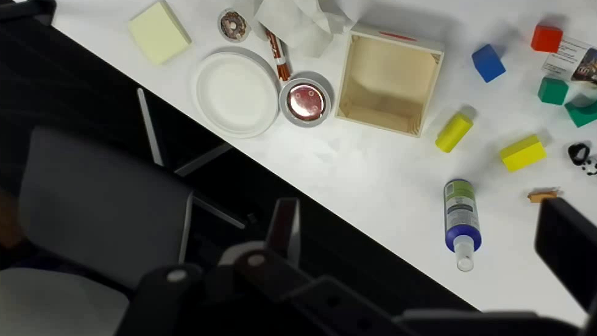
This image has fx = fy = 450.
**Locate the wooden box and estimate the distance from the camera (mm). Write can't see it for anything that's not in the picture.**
(x=345, y=73), 654 millimetres

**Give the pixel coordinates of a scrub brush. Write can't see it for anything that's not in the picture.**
can't see it

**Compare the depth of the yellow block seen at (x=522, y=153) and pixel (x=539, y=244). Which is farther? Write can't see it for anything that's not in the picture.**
The yellow block seen at (x=522, y=153).

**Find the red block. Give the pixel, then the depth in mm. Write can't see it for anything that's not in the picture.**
(x=546, y=38), 566 millimetres

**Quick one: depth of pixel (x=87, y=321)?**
Approx. 1156 millimetres.

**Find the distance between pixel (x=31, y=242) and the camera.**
Approx. 1460 millimetres.

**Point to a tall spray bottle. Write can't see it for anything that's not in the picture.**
(x=461, y=213)

